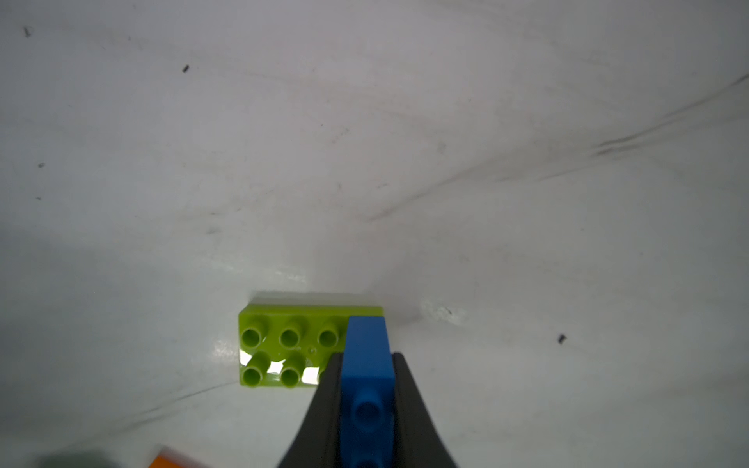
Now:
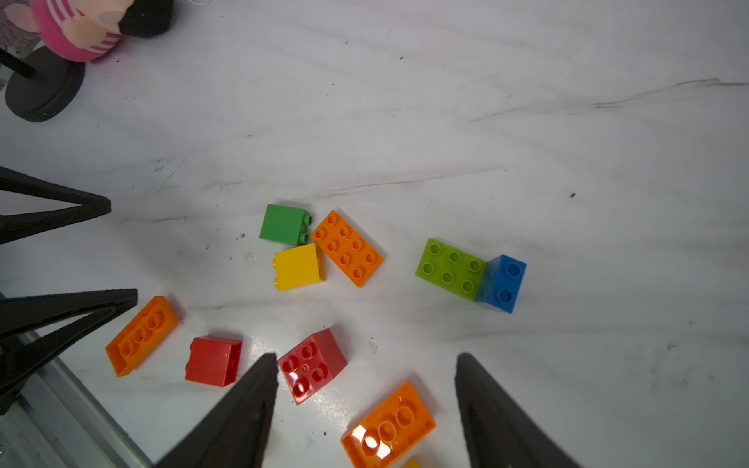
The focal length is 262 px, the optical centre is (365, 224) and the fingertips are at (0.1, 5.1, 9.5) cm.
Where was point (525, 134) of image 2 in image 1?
[477, 226]
